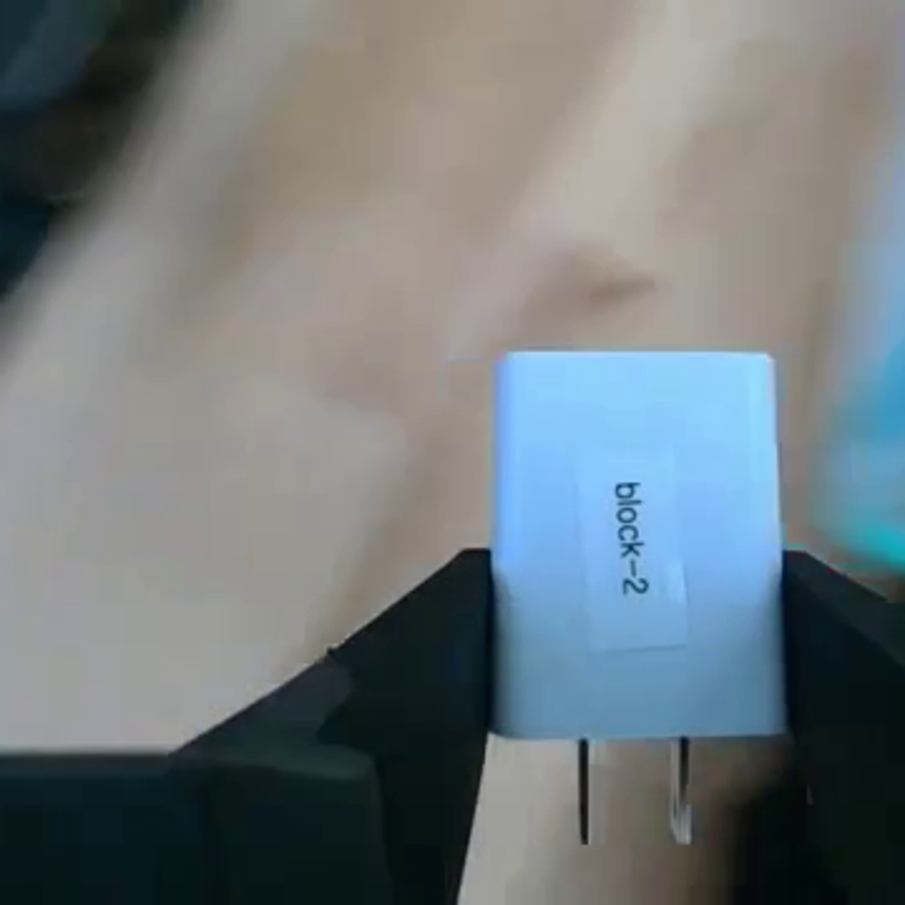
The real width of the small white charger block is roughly 3.5 cm.
